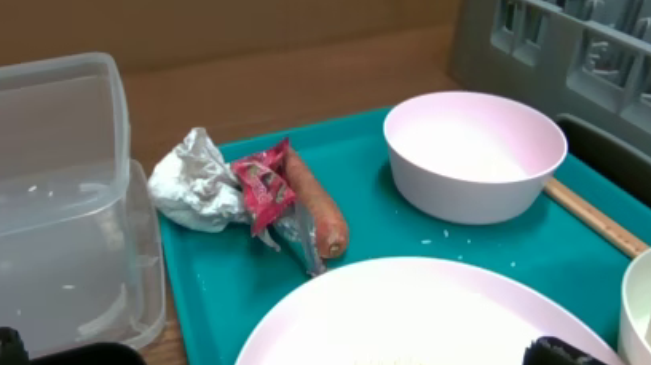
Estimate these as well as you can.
nearer the camera, the surface at (541, 184) or the surface at (256, 94)	surface at (541, 184)
the surface at (492, 15) ↔ the surface at (450, 268) distance (mm)	267
est. distance the surface at (219, 62) to the surface at (118, 144) (mm)	348
viewer distance to the surface at (248, 118) (mm)	484
deeper of the surface at (219, 62) and the surface at (118, 144)	surface at (219, 62)
the surface at (492, 15) distance to camera (mm)	462
3D dist the surface at (248, 118) to the surface at (256, 94) (mm)	50
